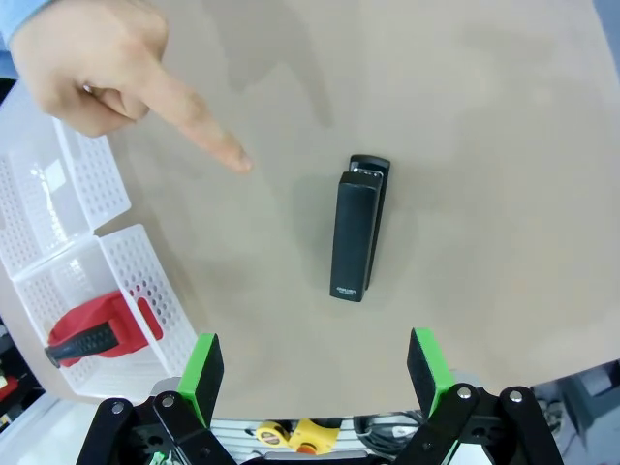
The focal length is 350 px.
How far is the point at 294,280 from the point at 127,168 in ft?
0.736

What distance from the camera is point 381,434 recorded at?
21.60 inches

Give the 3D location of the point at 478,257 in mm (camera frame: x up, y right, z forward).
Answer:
(-15, 146, 285)

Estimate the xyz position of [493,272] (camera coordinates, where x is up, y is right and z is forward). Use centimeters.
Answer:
(-2.9, 16.3, 28.5)

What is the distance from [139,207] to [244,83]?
0.187 metres

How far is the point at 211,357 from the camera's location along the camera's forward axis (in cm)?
12.3

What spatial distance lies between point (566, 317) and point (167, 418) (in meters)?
0.351

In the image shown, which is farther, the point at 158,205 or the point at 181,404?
the point at 158,205

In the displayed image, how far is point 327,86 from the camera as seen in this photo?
26.9cm

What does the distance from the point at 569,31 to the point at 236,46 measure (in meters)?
0.288

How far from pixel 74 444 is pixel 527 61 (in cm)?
225.1

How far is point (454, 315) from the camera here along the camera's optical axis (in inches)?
12.17

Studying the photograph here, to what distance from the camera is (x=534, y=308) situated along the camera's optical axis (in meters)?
0.284

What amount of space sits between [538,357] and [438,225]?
0.617ft

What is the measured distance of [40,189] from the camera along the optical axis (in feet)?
1.356

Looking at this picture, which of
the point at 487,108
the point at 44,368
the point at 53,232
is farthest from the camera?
the point at 44,368

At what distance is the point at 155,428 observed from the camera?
0.085m

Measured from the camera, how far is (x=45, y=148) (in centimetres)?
38.3

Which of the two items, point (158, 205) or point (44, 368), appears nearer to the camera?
point (158, 205)

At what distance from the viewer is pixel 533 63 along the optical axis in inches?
8.45

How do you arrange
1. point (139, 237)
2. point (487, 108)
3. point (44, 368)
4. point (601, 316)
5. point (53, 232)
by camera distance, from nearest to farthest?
point (487, 108) < point (601, 316) < point (139, 237) < point (53, 232) < point (44, 368)

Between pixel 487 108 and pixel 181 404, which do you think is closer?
pixel 181 404

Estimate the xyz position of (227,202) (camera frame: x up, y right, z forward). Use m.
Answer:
(0.036, -0.080, 0.332)
